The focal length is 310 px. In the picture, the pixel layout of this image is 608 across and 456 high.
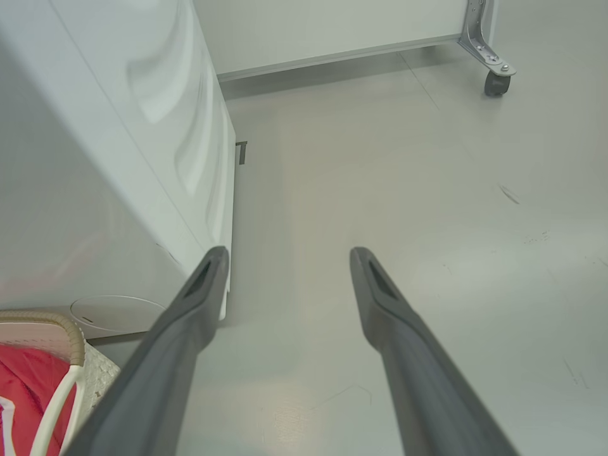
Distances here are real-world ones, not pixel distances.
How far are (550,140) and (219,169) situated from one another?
59.6cm

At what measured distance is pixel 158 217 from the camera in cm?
25.6

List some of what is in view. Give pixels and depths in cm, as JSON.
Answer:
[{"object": "caster wheel", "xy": [496, 83], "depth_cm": 68.8}, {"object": "white washing machine", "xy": [61, 158], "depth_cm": 18.6}]

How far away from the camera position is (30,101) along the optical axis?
6.25 inches

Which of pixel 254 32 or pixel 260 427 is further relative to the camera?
pixel 254 32

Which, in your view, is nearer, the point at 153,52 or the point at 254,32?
the point at 153,52

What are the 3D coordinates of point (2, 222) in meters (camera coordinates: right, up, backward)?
(-0.229, 0.005, -0.210)

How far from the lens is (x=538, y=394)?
0.33 meters

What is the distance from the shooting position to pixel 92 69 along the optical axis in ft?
0.65

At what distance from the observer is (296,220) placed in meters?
0.54

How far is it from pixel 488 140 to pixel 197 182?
1.777ft

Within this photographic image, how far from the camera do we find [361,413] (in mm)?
326

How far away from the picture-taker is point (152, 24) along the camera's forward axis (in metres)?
0.32

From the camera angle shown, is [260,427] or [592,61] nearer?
[260,427]

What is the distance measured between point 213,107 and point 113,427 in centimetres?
57.0

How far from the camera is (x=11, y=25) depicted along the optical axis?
0.14 m

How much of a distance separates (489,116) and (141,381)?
2.545 feet

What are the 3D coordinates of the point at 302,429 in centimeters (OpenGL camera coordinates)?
(-0.1, -22.0, -31.9)
